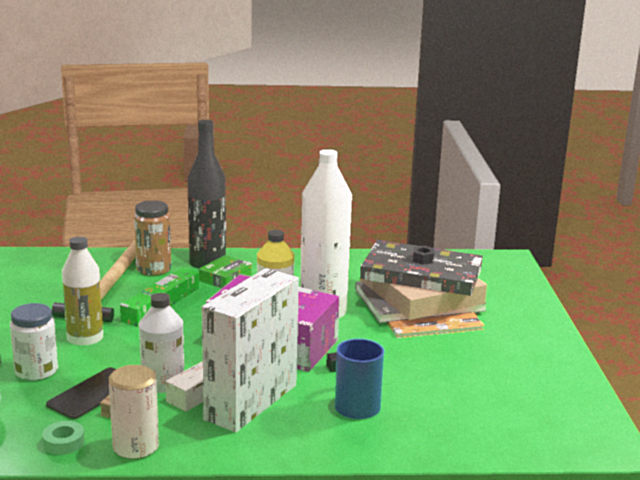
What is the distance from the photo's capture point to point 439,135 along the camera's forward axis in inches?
139.53

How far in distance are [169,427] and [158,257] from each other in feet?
1.78

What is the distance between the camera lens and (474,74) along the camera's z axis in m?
3.46

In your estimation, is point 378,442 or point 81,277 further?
point 81,277

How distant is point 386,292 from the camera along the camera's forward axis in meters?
1.88

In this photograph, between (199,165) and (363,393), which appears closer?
(363,393)

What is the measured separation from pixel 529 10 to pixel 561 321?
177.8cm

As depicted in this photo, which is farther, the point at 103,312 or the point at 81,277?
the point at 103,312

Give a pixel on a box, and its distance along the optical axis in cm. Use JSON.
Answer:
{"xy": [249, 348], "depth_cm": 149.6}

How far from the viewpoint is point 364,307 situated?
191.9 cm

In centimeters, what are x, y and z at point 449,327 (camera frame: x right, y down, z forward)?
(23.5, 15.9, 183.3)

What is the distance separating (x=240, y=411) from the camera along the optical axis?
4.974 feet

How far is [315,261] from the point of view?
5.977ft

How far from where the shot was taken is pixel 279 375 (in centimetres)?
159.4

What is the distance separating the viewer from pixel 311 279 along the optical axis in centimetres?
183.9

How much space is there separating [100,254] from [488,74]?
1810 mm

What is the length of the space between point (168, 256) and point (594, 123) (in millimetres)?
4055

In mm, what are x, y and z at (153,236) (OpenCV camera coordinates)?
(-326, -7, 1981)
